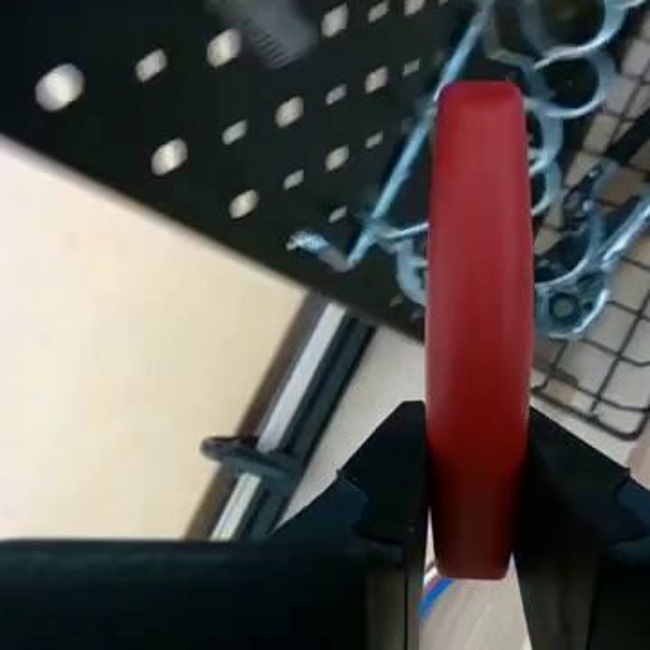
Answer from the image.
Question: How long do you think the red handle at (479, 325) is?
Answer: 0.074 m

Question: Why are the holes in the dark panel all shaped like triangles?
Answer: The holes aren't triangles; they look like rounded or slot-like openings.

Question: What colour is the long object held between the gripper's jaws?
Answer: The long object in the jaws is red.

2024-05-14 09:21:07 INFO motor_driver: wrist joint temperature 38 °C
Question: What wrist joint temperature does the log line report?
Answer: The log line reports a wrist joint temperature of 38 °C.

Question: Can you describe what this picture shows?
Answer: A dark gripper holds a long red object upright in front of a black perforated panel, with looped metal pieces, a wire mesh and a pale surface behind it.

